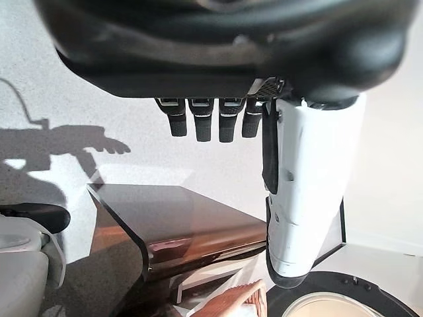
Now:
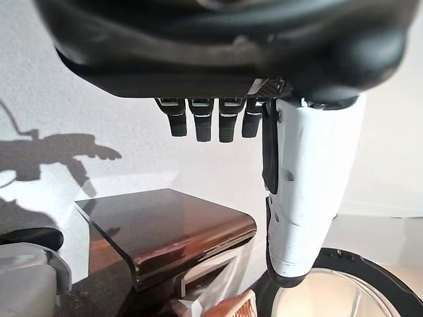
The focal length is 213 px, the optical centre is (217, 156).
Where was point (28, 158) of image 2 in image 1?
[49, 133]
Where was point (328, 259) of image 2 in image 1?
[342, 285]
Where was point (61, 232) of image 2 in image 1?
[69, 213]
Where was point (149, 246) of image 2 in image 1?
[162, 235]
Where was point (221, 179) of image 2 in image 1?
[233, 185]
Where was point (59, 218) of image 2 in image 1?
[70, 198]
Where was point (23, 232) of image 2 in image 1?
[31, 206]
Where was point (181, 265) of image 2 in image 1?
[193, 262]
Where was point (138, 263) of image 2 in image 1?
[150, 251]
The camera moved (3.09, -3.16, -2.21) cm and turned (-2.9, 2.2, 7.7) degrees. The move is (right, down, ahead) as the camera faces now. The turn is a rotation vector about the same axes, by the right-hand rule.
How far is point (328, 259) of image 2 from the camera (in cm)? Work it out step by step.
In image 1: (342, 285)
Lens distortion: small
With the camera's turn undone = (342, 285) rotated by (2.9, -2.2, -7.7) degrees = (343, 252)
Disparity in x = 343 − 328 = 15 px
Pixels from centre = 343 − 217 = 126 px
Depth = (focal length × move right − pixels from centre × move ahead) ÷ disparity = (213 × 3.09 − 126 × (-2.21)) ÷ 15 = (658.17 − (-278.46)) ÷ 15 = 936.63 ÷ 15 = 62.4 cm
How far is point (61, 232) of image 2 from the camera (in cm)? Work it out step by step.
In image 1: (69, 213)
Lens distortion: small
With the camera's turn undone = (69, 213) rotated by (2.9, -2.2, -7.7) degrees = (67, 223)
Disparity in y = 223 − 232 = -9 px, too small to triangulate
Depth by eye ≈ 53.7 cm
